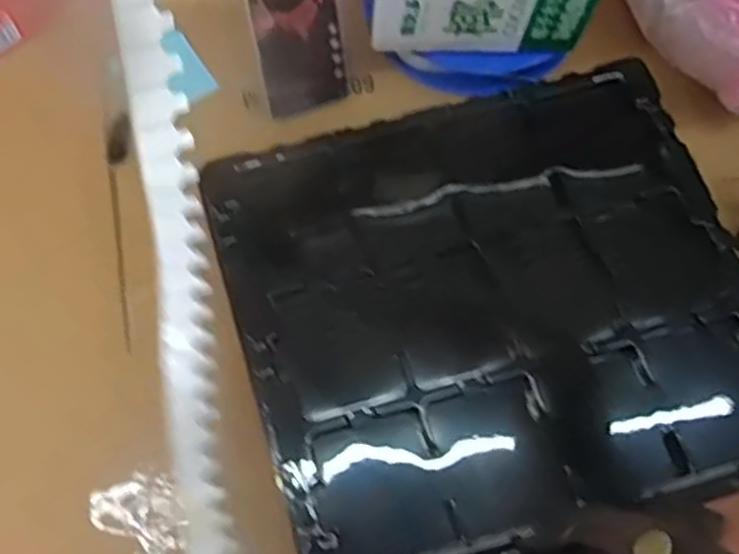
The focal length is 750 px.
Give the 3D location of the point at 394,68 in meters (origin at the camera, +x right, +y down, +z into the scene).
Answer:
(0.022, -0.196, 0.720)

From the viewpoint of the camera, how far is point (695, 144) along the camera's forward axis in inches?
27.70

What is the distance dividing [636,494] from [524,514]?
0.273 feet

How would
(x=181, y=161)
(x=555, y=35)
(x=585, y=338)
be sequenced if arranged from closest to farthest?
(x=181, y=161) < (x=585, y=338) < (x=555, y=35)

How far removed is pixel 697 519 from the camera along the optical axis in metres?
0.315

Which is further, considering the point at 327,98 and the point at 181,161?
the point at 327,98

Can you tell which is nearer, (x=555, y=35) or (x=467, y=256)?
(x=467, y=256)

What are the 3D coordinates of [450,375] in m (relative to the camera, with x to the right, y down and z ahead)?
(0.061, 0.076, 0.578)

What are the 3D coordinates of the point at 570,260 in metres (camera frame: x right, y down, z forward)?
(0.152, -0.012, 0.586)

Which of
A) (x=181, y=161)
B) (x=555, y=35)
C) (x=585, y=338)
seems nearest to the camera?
(x=181, y=161)

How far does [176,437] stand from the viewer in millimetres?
511

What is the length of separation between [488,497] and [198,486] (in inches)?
7.84

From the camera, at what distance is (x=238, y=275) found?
560 mm

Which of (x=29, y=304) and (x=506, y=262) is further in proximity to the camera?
(x=29, y=304)

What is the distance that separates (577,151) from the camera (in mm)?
620

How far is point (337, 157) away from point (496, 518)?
0.291 m

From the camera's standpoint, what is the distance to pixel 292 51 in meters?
0.650

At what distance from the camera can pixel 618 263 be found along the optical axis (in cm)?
58.7

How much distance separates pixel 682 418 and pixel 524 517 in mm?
136

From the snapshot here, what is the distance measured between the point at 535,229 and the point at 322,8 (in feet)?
0.844

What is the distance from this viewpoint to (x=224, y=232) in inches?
22.18

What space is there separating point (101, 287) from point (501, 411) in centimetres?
44.2

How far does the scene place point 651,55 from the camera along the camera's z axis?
2.393ft
